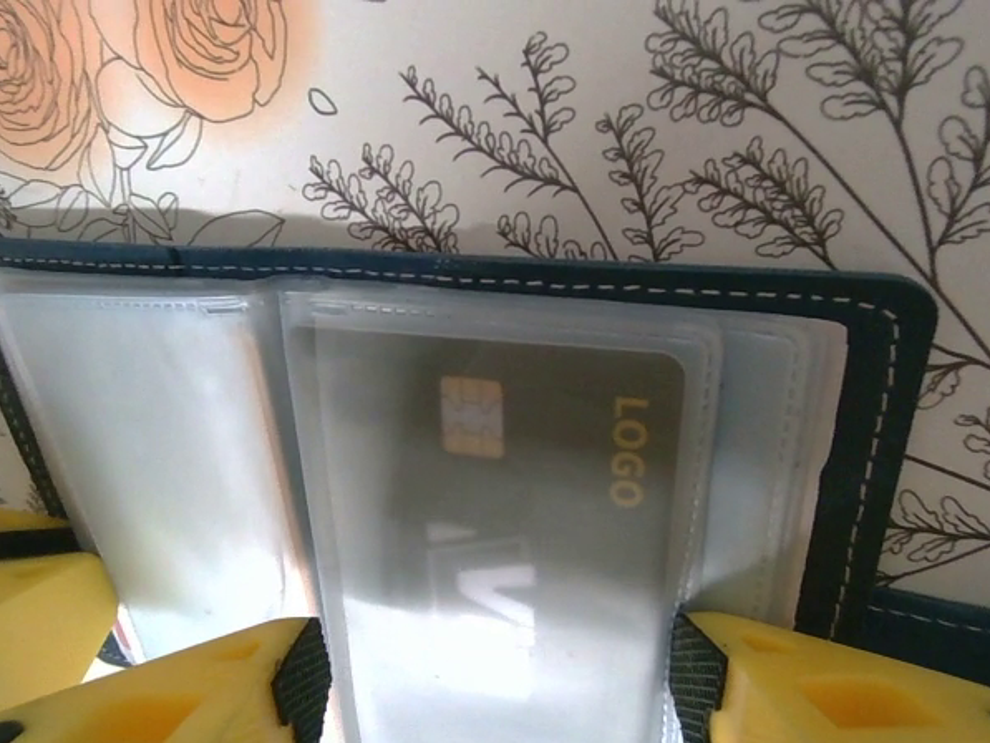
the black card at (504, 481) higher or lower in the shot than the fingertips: higher
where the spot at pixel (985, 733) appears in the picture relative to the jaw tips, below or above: below
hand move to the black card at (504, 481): right by 0 centimetres, up by 2 centimetres, forward by 1 centimetre
